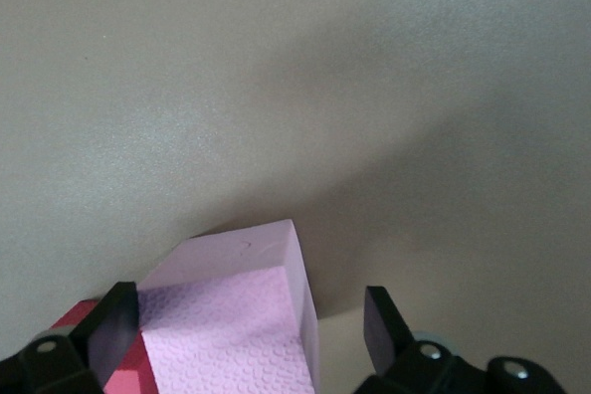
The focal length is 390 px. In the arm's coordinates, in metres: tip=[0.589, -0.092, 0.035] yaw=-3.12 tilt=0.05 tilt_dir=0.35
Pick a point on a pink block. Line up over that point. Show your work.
Pink block: pixel (233, 333)
Going straight down, the gripper lands at: (251, 305)
Offset right in the image ~ -0.005 m
Offset up in the image ~ -0.001 m
Image right, in the arm's axes = (cos(yaw), sin(yaw)) = (cos(-3.12), sin(-3.12)) = (-1.000, -0.022)
Image up, in the arm's axes = (-sin(yaw), cos(yaw)) = (0.022, -1.000)
Move = offset right * image right + offset up * image up = -0.005 * (-1.000, -0.022) + (-0.001) * (0.022, -1.000) = (0.005, 0.001) m
New position = tip + move = (0.589, -0.092) + (0.005, 0.001) = (0.594, -0.091) m
Distance to move = sqrt(0.005**2 + 0.001**2) = 0.005 m
Lined up already (within 0.02 m)? 0.005 < 0.02, so yes
